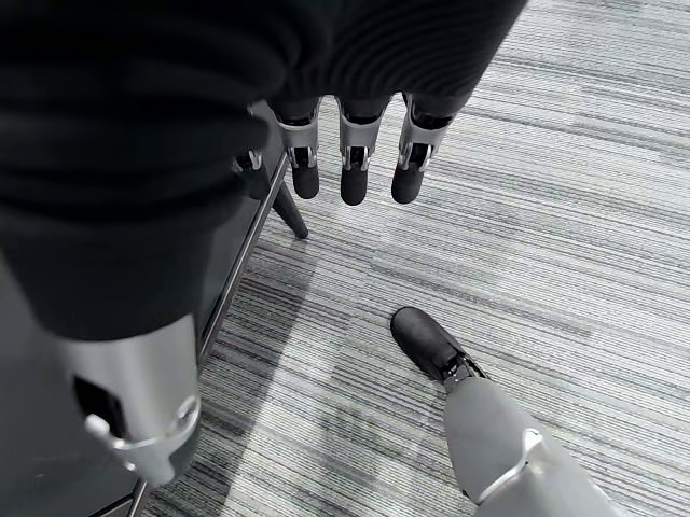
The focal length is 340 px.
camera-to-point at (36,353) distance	18 centimeters
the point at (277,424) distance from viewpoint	53 centimeters
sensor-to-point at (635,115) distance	57 centimeters
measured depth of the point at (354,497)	50 centimeters
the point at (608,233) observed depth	54 centimeters
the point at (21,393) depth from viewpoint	18 centimeters
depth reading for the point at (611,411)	48 centimeters
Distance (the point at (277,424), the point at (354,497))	15 centimeters
